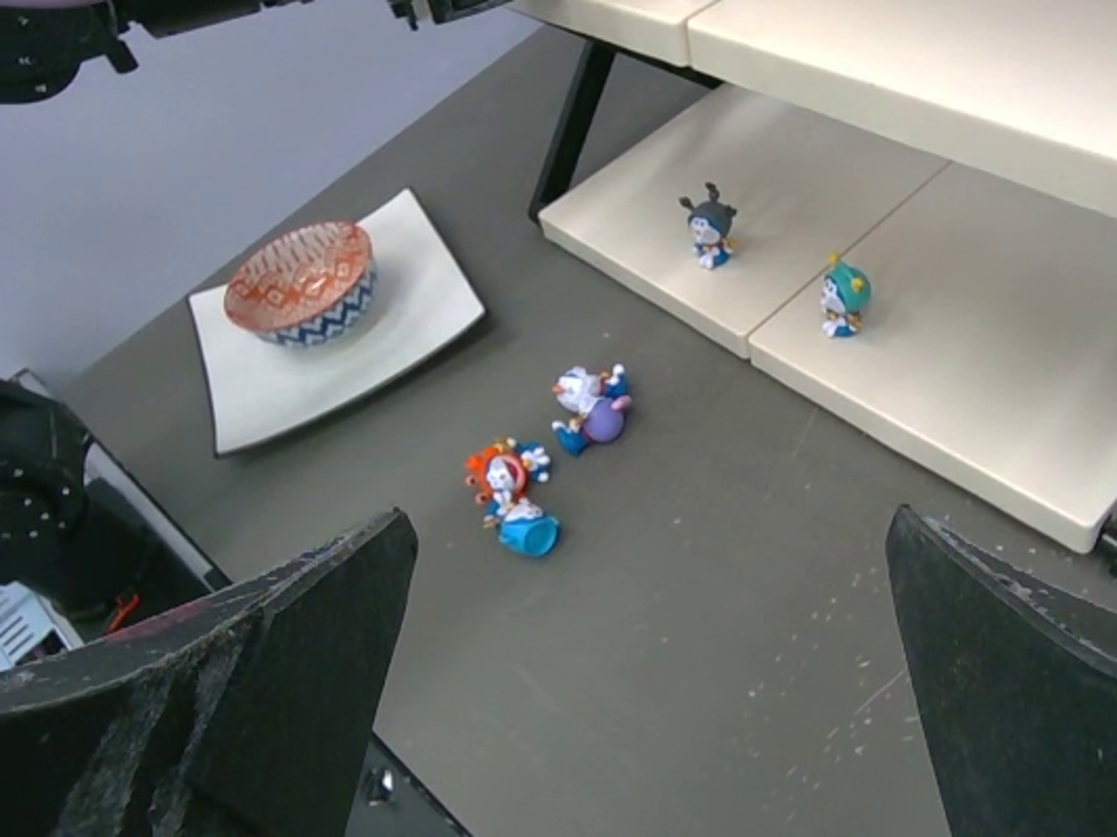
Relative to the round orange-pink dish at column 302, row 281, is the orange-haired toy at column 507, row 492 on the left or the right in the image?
Right.

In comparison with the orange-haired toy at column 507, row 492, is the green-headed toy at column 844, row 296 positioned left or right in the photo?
Right.

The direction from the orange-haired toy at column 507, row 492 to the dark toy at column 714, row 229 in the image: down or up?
Up.

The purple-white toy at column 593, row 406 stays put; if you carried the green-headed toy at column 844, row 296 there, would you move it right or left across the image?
Left.

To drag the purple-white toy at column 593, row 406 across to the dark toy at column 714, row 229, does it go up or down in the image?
Up.

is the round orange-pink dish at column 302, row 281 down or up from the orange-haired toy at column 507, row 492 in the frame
Up.

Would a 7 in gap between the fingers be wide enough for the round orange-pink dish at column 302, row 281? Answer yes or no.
Yes.

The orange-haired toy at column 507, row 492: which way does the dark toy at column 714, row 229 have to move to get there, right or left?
Left.

